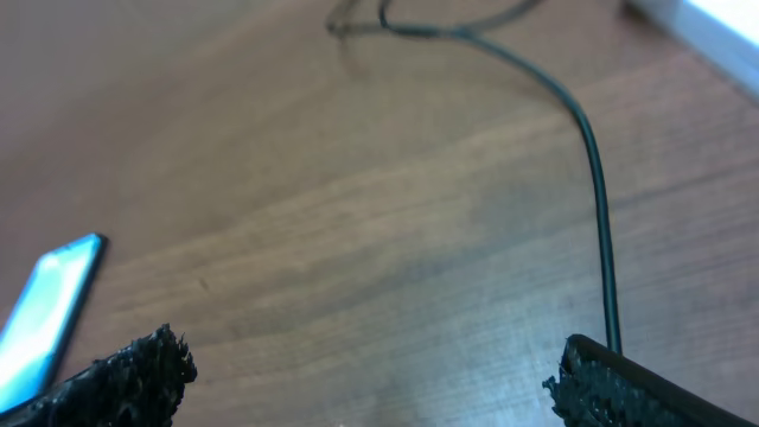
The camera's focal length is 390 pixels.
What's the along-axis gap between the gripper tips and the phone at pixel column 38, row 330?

14.6 cm

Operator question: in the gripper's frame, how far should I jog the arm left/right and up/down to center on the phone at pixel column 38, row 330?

left 25.0 cm and down 12.6 cm

